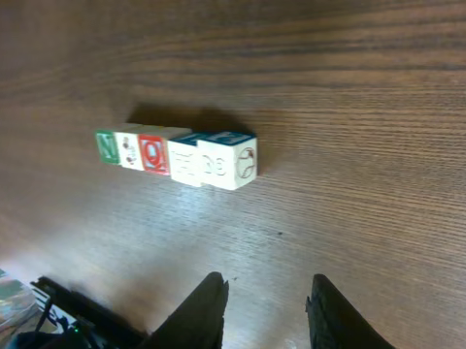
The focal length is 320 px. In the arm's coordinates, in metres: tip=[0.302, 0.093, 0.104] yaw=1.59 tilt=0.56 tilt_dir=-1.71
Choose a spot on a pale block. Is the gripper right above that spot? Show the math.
Pale block: at (227, 149)
Going straight down, the gripper lands at: (368, 177)
Error right in the picture ≈ -0.081 m
Error up in the picture ≈ 0.012 m
Picture right, in the arm's axes = (cos(yaw), sin(yaw)) = (cos(1.59), sin(1.59)) = (-0.019, 1.000)
Picture up, in the arm's axes = (-sin(yaw), cos(yaw)) = (-1.000, -0.019)
Move = error right · picture right + error up · picture up = -0.081 · (-0.019, 1.000) + 0.012 · (-1.000, -0.019) = (-0.010, -0.081) m
Target = tip + move = (0.302, 0.093) + (-0.010, -0.081) = (0.292, 0.012) m
Distance to move = √((-0.010)² + (-0.081)²) = 0.082 m
Lined up (within 0.02 m)? 0.082 ≥ 0.02, so no
